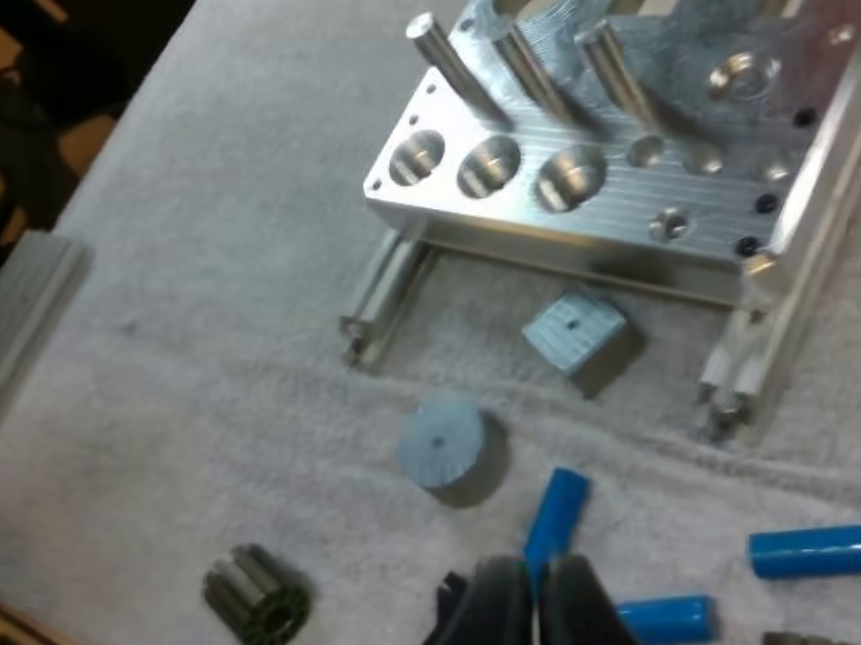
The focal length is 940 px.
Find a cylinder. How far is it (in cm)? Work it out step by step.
Position in the image: (556, 510)
Opposite edges: (531, 524), (570, 538)
Span in pixels = √((570 - 531)² + (538 - 524)²) = 41 px
Physical span ≈ 1.9 cm
Distance from the camera = focal length × physical span / span in pixels = 940 × 1.9 / 41 = 43.6 cm
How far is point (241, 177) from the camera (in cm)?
69.3
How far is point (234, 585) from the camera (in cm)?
47.0
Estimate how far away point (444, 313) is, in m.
0.538
